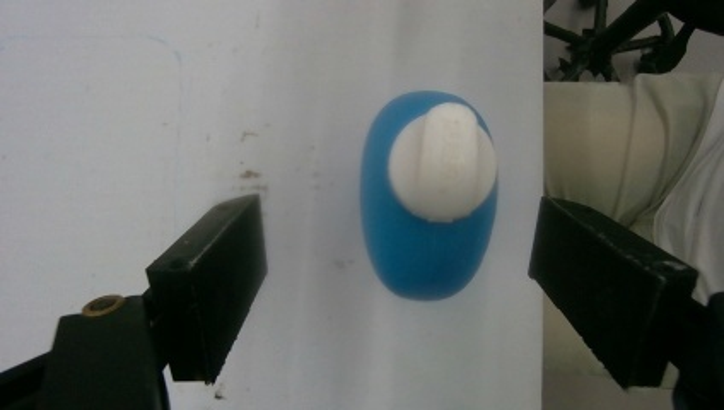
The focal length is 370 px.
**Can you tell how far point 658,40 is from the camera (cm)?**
87.2

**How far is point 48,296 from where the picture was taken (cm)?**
30.3

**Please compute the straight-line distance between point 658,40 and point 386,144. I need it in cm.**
108.6

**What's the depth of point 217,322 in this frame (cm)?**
7.8

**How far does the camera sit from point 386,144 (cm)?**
12.3

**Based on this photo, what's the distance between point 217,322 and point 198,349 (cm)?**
0.7

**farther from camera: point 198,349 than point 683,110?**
nope

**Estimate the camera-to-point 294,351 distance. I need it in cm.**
29.4

